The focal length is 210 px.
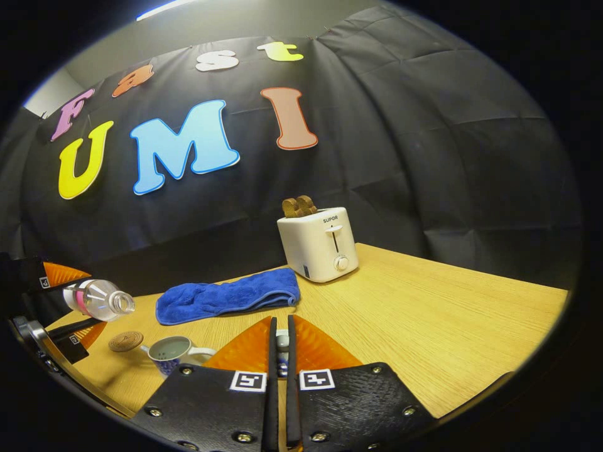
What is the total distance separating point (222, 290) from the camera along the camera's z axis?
1.367 feet

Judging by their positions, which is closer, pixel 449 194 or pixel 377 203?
pixel 449 194

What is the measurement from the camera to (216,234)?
0.584 m

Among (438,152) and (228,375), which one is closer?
(228,375)

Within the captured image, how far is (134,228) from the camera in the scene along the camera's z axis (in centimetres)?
48.7

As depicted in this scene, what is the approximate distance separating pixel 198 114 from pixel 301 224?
1.970 ft

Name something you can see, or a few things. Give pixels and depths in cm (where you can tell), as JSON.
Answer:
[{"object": "open teapot", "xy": [171, 353], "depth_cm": 14.8}, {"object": "teapot lid", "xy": [125, 341]}, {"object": "table", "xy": [442, 332]}]

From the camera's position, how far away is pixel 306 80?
70.5 cm

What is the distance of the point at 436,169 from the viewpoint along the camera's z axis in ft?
1.610

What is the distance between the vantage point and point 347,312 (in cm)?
28.4

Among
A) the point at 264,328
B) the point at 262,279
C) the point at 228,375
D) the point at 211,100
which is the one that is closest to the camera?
the point at 228,375

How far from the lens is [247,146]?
2.001 feet

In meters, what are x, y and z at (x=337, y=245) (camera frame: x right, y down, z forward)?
(0.077, 0.047, 0.421)

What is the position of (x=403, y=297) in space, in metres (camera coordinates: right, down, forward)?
(0.167, 0.127, 0.274)

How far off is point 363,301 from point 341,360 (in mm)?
250

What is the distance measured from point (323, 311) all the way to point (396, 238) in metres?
0.480

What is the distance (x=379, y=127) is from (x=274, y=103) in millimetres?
409

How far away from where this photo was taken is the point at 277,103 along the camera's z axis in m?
0.652
